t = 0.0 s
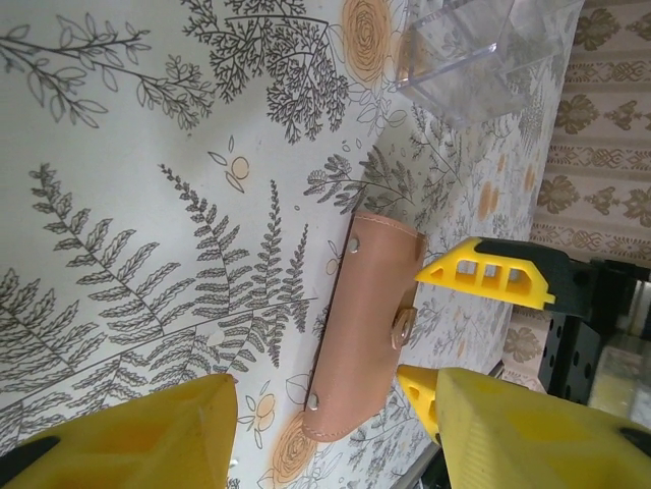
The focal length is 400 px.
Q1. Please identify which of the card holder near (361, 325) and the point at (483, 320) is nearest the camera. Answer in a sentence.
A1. The nearer one is the card holder near (361, 325).

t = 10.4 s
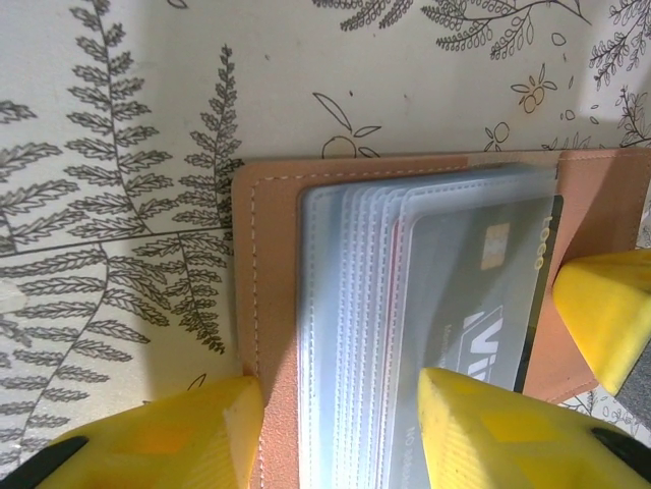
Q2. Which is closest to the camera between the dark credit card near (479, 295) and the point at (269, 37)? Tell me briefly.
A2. The point at (269, 37), I think.

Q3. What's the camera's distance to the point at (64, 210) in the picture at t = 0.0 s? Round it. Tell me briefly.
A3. About 0.09 meters from the camera.

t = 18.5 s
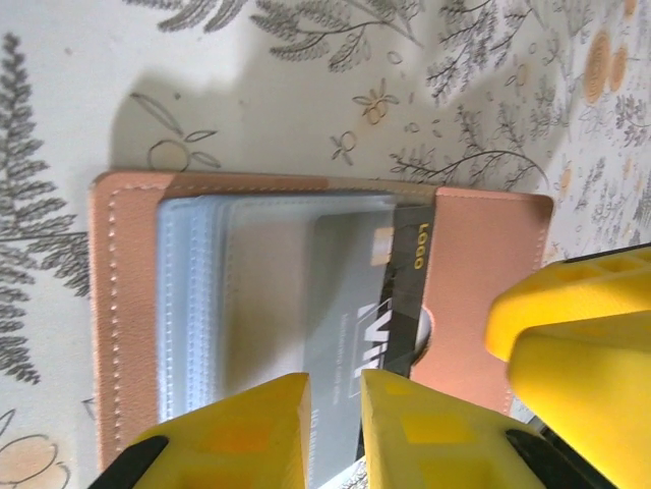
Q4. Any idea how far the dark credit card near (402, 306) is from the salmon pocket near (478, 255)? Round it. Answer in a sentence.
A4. My estimate is 0.05 meters.

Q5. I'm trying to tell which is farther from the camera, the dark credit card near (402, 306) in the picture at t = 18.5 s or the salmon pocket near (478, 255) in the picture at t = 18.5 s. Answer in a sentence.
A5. I think the salmon pocket.

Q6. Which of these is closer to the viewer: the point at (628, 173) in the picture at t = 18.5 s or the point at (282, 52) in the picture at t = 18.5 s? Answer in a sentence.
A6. The closer one is the point at (282, 52) in the picture at t = 18.5 s.

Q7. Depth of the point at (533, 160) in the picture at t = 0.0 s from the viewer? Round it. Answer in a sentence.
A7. It's about 0.56 meters away.

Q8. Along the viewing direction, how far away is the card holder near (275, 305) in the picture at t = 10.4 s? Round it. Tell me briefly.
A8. Maybe 0.09 meters.

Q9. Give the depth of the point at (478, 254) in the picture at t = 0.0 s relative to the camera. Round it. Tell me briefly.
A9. 0.18 meters from the camera.

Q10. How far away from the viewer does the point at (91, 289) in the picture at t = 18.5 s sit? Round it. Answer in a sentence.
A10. I'd estimate 0.08 meters.

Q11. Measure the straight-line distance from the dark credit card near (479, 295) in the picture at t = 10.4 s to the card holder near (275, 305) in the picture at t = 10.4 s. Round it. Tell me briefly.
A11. Approximately 0.05 meters.

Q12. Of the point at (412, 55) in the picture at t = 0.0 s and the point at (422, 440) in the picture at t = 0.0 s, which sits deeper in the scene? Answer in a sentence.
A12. The point at (422, 440) in the picture at t = 0.0 s lies farther out.

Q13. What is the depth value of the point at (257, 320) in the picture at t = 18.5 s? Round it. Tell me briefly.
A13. Maybe 0.09 meters.

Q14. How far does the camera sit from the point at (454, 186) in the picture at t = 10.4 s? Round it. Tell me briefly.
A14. Looks like 0.08 meters.

